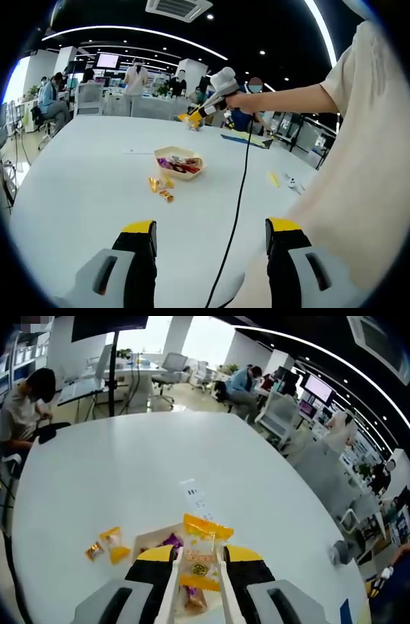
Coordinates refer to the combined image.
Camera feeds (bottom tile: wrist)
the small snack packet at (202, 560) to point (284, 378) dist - 3771 mm.
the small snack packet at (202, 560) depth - 112 mm.
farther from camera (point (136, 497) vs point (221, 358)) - Point (221, 358).
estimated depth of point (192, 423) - 689 mm.
